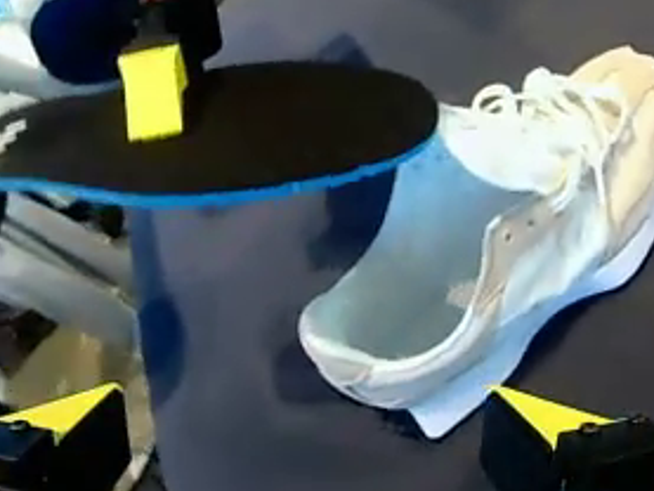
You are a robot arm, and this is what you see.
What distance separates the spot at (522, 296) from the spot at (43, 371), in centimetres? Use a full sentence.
The Euclidean distance from the spot at (522, 296) to the spot at (43, 371) measures 280.7 cm.
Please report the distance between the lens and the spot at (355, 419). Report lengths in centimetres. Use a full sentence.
The spot at (355, 419) is at a depth of 34.5 cm.
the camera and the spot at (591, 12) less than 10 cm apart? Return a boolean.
False
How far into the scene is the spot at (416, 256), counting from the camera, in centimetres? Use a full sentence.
The camera is separated from the spot at (416, 256) by 28.7 cm.
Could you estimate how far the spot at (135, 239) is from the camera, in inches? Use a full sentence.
The range from the camera to the spot at (135, 239) is 26.1 in.
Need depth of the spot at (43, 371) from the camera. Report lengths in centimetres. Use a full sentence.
The distance from the camera to the spot at (43, 371) is 238.6 cm.
